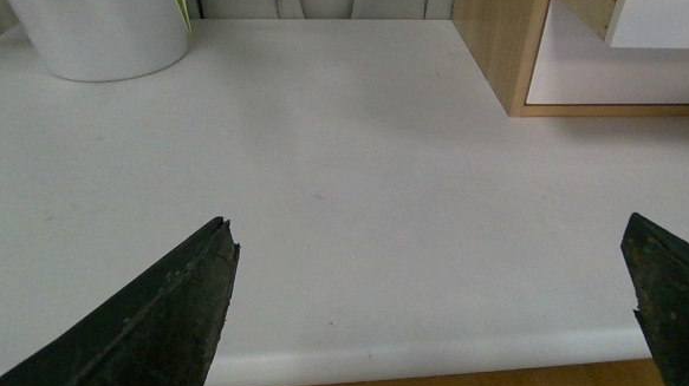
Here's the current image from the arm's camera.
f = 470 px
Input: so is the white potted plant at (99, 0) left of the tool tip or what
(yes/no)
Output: yes
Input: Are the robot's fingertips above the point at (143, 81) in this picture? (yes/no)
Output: no
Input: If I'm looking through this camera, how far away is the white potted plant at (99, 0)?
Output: 41.5 cm
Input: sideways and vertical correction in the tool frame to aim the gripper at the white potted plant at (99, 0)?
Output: 25.6 cm to the left, then 3.1 cm down
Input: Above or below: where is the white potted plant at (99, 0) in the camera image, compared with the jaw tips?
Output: above
